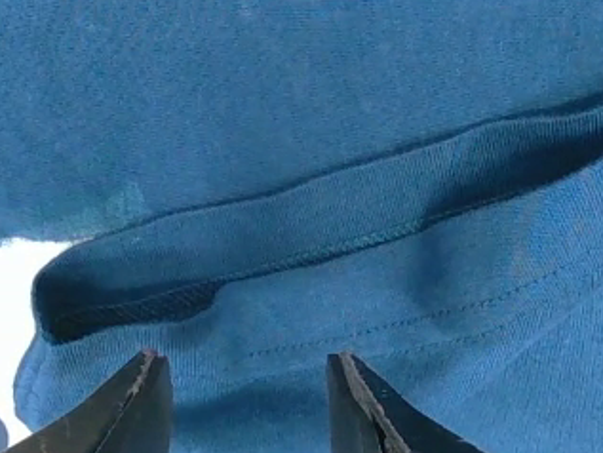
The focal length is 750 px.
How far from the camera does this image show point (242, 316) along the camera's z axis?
0.173 meters

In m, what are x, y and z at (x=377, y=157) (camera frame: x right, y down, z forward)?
(0.016, -0.014, 0.159)

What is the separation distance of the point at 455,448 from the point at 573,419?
124 mm

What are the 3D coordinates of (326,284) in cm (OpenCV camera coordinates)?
(0.5, 1.3, 17.1)

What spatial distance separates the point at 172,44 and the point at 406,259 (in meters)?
0.069

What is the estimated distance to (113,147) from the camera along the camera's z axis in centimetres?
15.2

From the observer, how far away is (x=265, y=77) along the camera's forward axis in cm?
14.8

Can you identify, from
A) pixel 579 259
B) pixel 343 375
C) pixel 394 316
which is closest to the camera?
pixel 343 375

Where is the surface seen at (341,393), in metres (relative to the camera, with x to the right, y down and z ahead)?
(0.007, 0.028, 0.126)

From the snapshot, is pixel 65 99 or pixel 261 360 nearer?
pixel 65 99

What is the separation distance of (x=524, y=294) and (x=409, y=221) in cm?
2.9

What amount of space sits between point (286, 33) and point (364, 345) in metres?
0.075

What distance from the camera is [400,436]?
9.6cm

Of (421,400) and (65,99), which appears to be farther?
(421,400)

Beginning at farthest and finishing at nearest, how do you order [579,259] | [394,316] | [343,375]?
[394,316] → [579,259] → [343,375]

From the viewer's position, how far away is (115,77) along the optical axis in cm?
14.5

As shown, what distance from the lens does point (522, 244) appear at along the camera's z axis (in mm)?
154

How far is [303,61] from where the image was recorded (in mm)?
147

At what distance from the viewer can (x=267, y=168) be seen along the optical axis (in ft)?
0.518

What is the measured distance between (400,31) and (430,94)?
0.58 inches

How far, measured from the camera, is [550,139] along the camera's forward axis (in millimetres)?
157

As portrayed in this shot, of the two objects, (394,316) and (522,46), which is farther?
(394,316)

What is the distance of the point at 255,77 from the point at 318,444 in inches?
3.79
